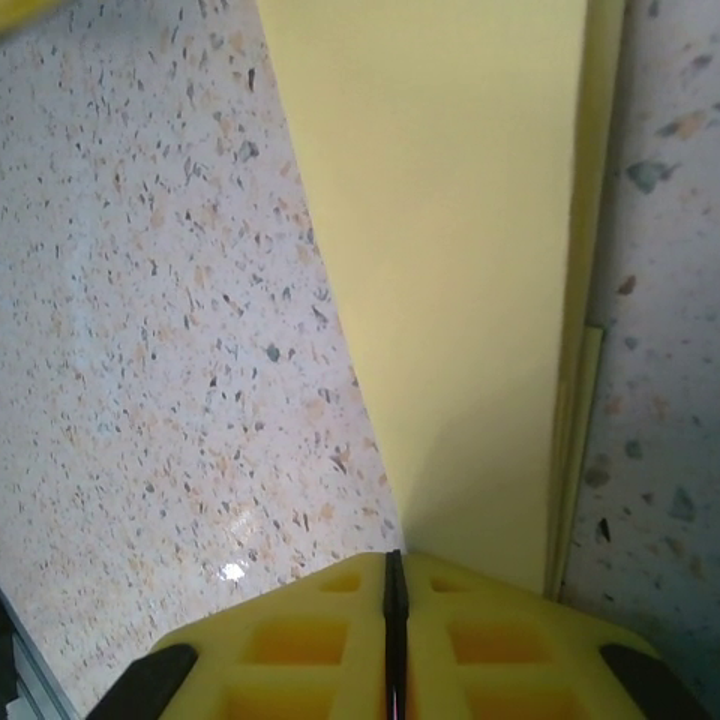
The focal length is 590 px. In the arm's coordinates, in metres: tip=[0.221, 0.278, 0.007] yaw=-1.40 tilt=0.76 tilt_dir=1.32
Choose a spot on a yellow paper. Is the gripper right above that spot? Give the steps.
Yellow paper: at (434, 108)
Going straight down, the gripper lands at: (409, 576)
Gap right in the picture ~ 0.010 m
Gap up in the picture ~ 0.069 m
Picture right, in the arm's axes = (cos(yaw), sin(yaw)) = (cos(-1.40), sin(-1.40)) = (0.170, -0.985)
Picture up, in the arm's axes = (-sin(yaw), cos(yaw)) = (0.985, 0.170)
Move = gap right * picture right + gap up * picture up = 0.010 * (0.170, -0.985) + 0.069 * (0.985, 0.170) = (0.070, 0.002) m
Target = tip + move = (0.221, 0.278) + (0.070, 0.002) = (0.291, 0.280) m
Length of the move = sqrt(0.070**2 + 0.002**2) = 0.070 m
Lined up (within 0.02 m)? 0.070 >= 0.02, so no
